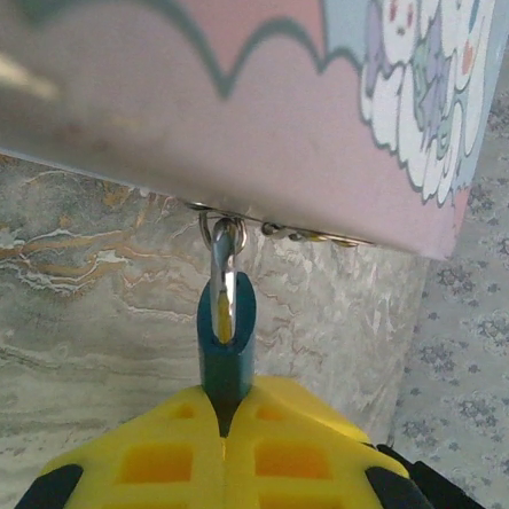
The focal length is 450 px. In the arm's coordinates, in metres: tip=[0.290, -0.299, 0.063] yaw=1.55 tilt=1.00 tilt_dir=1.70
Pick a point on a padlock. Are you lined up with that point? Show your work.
Padlock: pixel (225, 344)
Going straight down, the gripper lands at: (70, 353)
Error right in the picture ~ -0.004 m
Error up in the picture ~ 0.021 m
Picture right, in the arm's axes = (cos(yaw), sin(yaw)) = (cos(1.55), sin(1.55)) = (0.021, 1.000)
Picture up, in the arm's axes = (-sin(yaw), cos(yaw)) = (-1.000, 0.021)
Move = error right * picture right + error up * picture up = -0.004 * (0.021, 1.000) + 0.021 * (-1.000, 0.021) = (-0.021, -0.004) m
Target = tip + move = (0.290, -0.299) + (-0.021, -0.004) = (0.269, -0.303) m
Distance to move = sqrt((-0.021)**2 + (-0.004)**2) = 0.021 m
Lined up (within 0.02 m)? 0.021 >= 0.02, so no
